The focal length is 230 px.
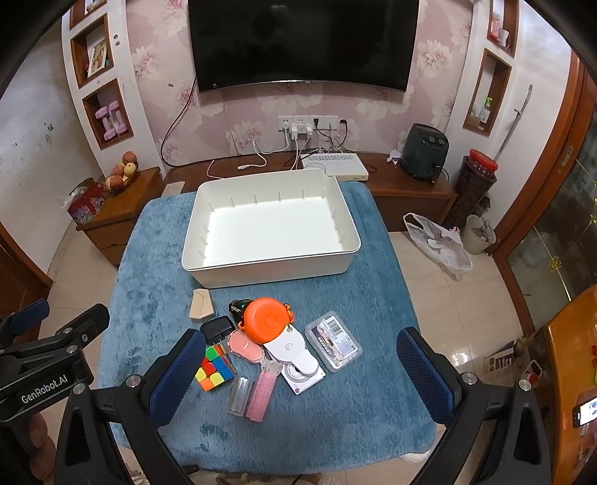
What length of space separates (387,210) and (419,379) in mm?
1222

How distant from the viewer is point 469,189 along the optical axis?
3.434 ft

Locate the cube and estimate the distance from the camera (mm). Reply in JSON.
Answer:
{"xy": [214, 367], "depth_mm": 287}

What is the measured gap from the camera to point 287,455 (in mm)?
260

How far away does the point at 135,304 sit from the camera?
1.277 feet

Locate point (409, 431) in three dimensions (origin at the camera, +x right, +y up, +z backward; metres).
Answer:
(0.176, -0.272, -0.273)

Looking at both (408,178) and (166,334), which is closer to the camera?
(166,334)

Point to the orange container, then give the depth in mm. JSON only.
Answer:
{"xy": [266, 319], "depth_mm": 339}

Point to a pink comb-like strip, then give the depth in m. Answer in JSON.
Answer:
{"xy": [263, 393], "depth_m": 0.296}

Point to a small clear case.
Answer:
(238,395)

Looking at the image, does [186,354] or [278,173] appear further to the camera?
[278,173]

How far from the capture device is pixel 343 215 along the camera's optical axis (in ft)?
1.45

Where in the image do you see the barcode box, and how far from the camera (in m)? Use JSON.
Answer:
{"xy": [333, 341], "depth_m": 0.335}

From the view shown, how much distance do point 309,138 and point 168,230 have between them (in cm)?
98.4

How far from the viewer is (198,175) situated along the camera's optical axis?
3.672 feet

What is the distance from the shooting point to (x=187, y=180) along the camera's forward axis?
1103 millimetres

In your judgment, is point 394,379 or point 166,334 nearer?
point 394,379

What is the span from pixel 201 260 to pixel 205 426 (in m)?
0.31

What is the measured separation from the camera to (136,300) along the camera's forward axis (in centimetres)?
39.4

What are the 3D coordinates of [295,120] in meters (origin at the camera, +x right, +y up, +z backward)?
(-0.035, 0.771, -1.061)

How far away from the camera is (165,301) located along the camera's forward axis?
399 millimetres

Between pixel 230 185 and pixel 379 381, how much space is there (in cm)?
49.8
